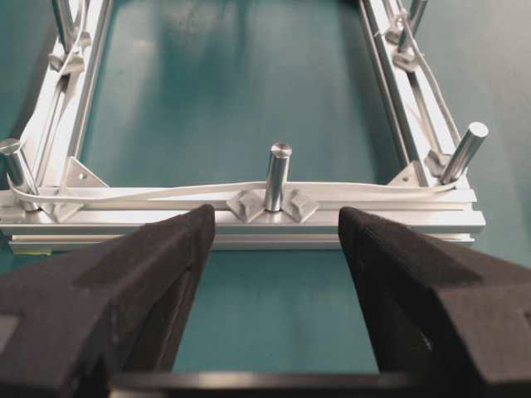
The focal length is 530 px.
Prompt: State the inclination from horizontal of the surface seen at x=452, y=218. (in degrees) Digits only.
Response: 10

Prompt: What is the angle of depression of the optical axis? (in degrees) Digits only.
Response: 52

